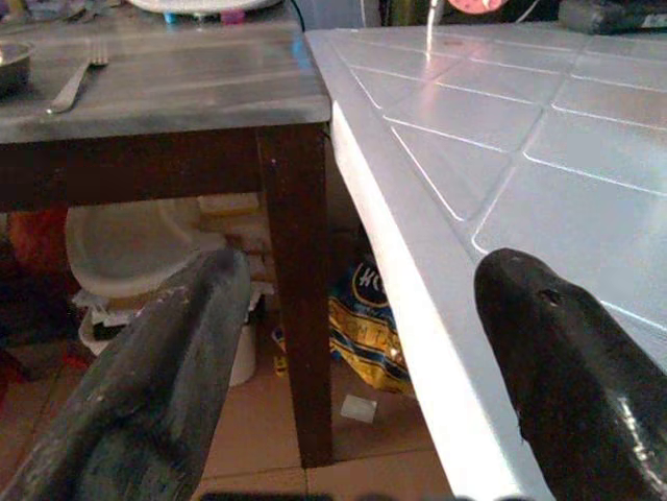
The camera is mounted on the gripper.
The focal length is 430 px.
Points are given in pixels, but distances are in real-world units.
The spot at (x=632, y=50) from the spot at (x=440, y=288), distance? Use a full sentence.
=> The Euclidean distance from the spot at (x=632, y=50) to the spot at (x=440, y=288) measures 501 mm.
Which of the spot at (x=462, y=371) and the spot at (x=592, y=331) is the camera farther from? Use a full sentence.
=> Seen from the camera, of the spot at (x=462, y=371) and the spot at (x=592, y=331) the further one is the spot at (x=462, y=371).
Is the spot at (x=510, y=84) or is the spot at (x=440, y=288) the farther one from the camera? Use a full sentence.
=> Comparing the spot at (x=440, y=288) and the spot at (x=510, y=84), the more distant object is the spot at (x=510, y=84).
Which is further into the scene, the spot at (x=438, y=140) or the spot at (x=632, y=50)? Use a full sentence.
=> Ranking the spot at (x=438, y=140) and the spot at (x=632, y=50) by depth, the farther comes out as the spot at (x=632, y=50).
Q: distance between the spot at (x=510, y=84) and the spot at (x=486, y=305)? Use a full sentence.
=> Taking depth into account, the spot at (x=510, y=84) and the spot at (x=486, y=305) are 349 mm apart.
How far does the spot at (x=486, y=305) lie from the point of view of this shot? Use a full sentence.
=> Along the camera's viewing axis, the spot at (x=486, y=305) is 98 mm out.
